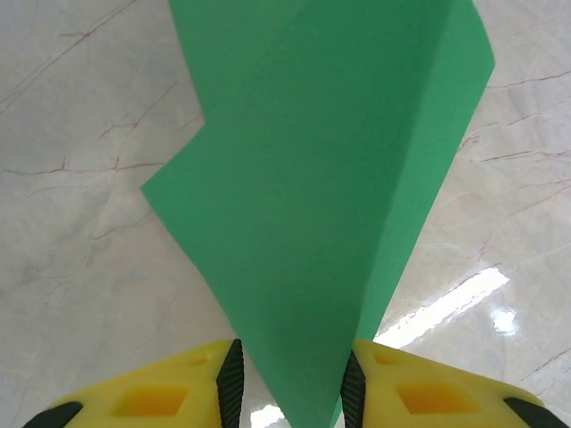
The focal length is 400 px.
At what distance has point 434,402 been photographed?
0.071 meters

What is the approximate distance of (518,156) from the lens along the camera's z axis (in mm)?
129

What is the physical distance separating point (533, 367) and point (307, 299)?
0.080m

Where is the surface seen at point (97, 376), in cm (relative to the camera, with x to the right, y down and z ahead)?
(-5.5, 4.7, 11.5)

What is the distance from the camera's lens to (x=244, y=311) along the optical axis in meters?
0.118

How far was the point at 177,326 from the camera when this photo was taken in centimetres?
11.7

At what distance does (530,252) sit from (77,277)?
0.142 metres

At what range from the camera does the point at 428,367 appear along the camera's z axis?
0.073m

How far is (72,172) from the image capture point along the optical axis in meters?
0.114

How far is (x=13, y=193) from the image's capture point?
0.113 metres

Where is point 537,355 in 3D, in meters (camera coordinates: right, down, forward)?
(0.083, 0.047, 0.129)

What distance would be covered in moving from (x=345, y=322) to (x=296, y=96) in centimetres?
7.0

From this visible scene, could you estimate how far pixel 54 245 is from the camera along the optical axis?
0.114m

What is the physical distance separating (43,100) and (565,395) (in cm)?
18.9

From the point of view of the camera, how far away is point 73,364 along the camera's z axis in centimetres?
11.4

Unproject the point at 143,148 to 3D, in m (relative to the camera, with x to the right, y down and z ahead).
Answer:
(-0.042, -0.019, 0.116)

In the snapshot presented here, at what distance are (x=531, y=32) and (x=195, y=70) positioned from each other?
0.111m

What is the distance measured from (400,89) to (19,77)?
0.114 m
